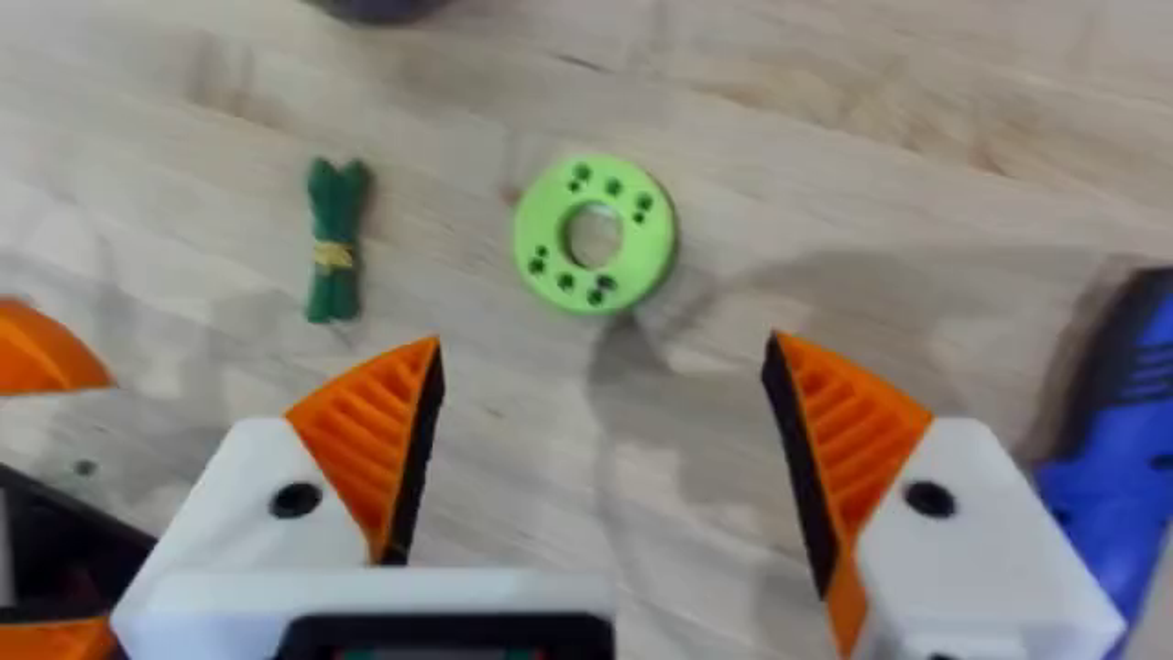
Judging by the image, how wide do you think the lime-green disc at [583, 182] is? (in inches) Approximately 3.5 in.
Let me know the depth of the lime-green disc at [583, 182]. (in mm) Roughly 365 mm from the viewpoint.
